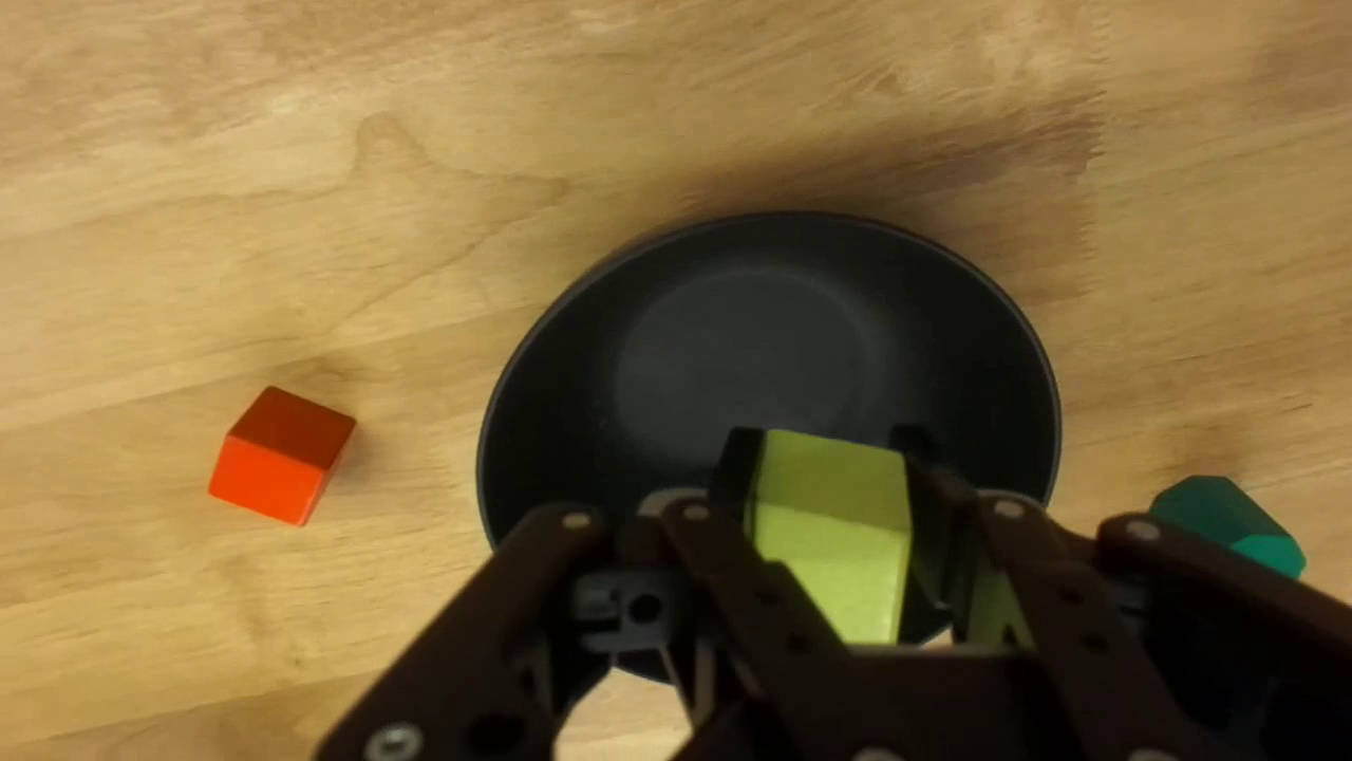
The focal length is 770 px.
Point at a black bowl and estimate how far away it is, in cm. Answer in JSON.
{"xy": [800, 320], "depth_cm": 27.1}
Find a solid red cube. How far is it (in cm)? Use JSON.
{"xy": [288, 434], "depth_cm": 26.6}
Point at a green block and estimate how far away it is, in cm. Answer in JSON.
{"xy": [1204, 503], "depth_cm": 30.5}
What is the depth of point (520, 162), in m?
0.244
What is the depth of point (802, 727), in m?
0.073
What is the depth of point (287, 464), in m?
0.258
